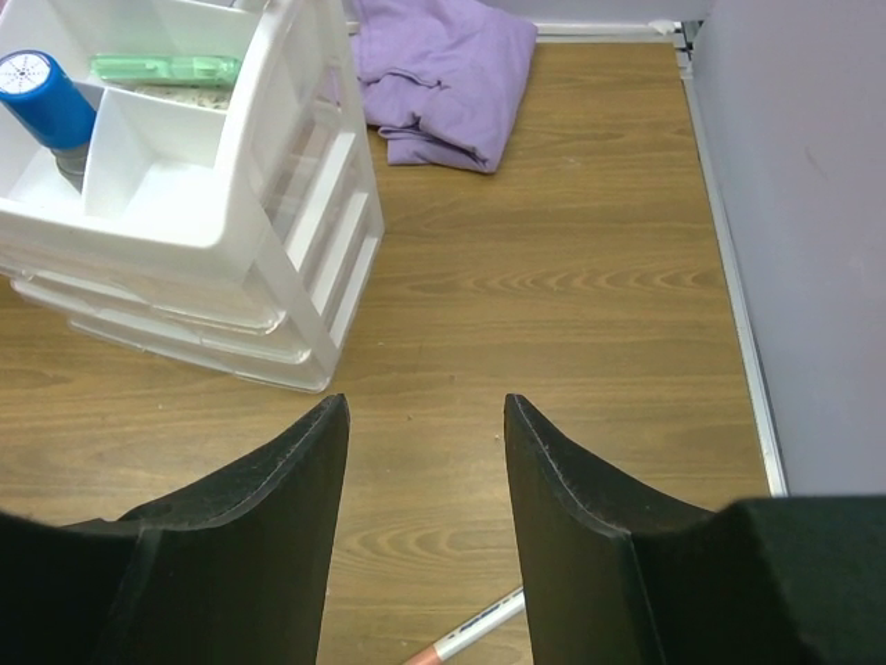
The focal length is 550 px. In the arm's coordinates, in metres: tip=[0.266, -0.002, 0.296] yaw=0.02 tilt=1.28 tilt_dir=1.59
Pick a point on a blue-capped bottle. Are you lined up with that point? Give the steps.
Blue-capped bottle: at (42, 94)
Going straight down, the gripper lands at: (442, 510)
Error right in the picture: about -0.157 m
Error up in the picture: about 0.136 m
Picture right, in the arm's axes = (cos(yaw), sin(yaw)) = (cos(0.02), sin(0.02)) = (1.000, 0.020)
Picture up, in the arm's axes = (-sin(yaw), cos(yaw)) = (-0.020, 1.000)
Move = error right * picture right + error up * picture up = -0.157 * (1.000, 0.020) + 0.136 * (-0.020, 1.000) = (-0.160, 0.133) m
Goal = tip + move = (0.266, -0.002) + (-0.160, 0.133) = (0.106, 0.131) m
Distance to move = sqrt((-0.160)^2 + 0.133^2) = 0.208 m
Lined up (within 0.02 m)? 0.208 >= 0.02, so no
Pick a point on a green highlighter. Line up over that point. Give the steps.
Green highlighter: at (166, 67)
Going straight down, the gripper lands at: (442, 510)
Error right in the picture: about -0.133 m
Error up in the picture: about 0.190 m
Picture right, in the arm's axes = (cos(yaw), sin(yaw)) = (cos(0.02), sin(0.02)) = (1.000, 0.020)
Picture up, in the arm's axes = (-sin(yaw), cos(yaw)) = (-0.020, 1.000)
Move = error right * picture right + error up * picture up = -0.133 * (1.000, 0.020) + 0.190 * (-0.020, 1.000) = (-0.137, 0.187) m
Goal = tip + move = (0.266, -0.002) + (-0.137, 0.187) = (0.129, 0.185) m
Distance to move = sqrt((-0.137)^2 + 0.187^2) = 0.232 m
Lined up before moving (within 0.02 m)? 0.232 >= 0.02, so no
